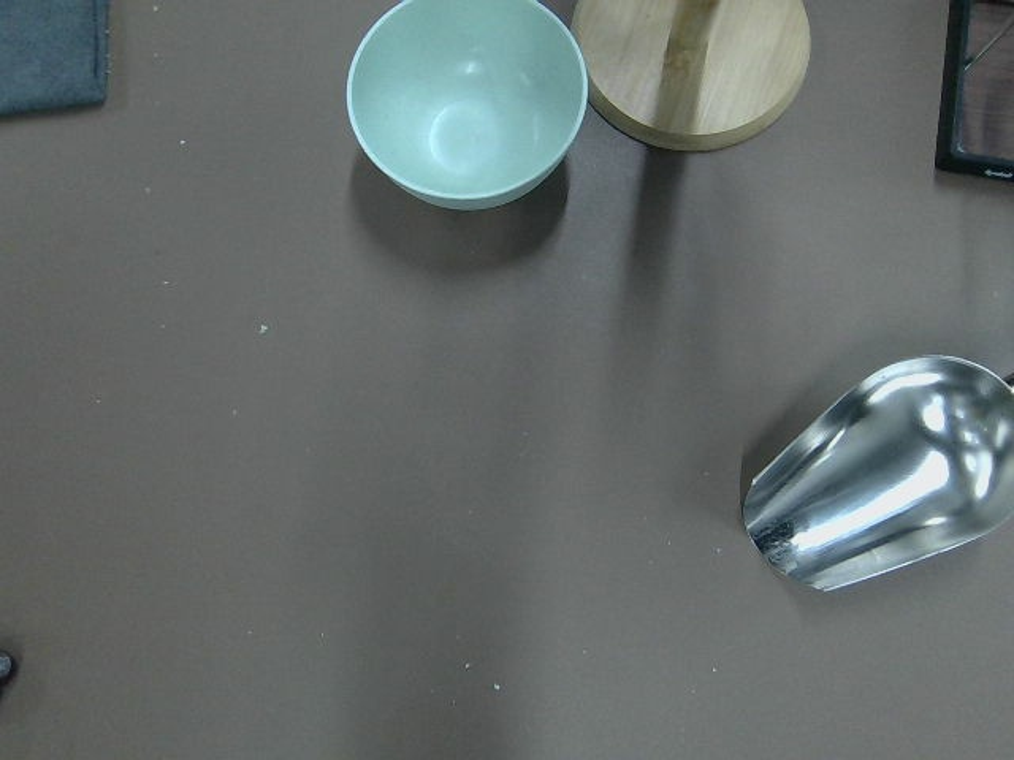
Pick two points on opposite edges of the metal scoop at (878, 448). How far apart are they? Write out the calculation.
Physical size ≈ 9.4 cm
Opposite edges: (855, 386), (919, 559)
Size in pixels = √((919 − 855)² + (559 − 386)²) = 184 px
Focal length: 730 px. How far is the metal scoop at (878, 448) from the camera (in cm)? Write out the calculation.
Distance from the camera = focal length × physical size / size in pixels = 730 × 9.4 / 184 = 37.3 cm
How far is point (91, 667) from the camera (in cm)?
40.8
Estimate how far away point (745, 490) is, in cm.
41.6
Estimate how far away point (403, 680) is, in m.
0.401
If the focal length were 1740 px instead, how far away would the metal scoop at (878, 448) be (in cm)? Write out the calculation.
Distance from the camera = focal length × physical size / size in pixels = 1740 × 9.4 / 184 = 88.9 cm
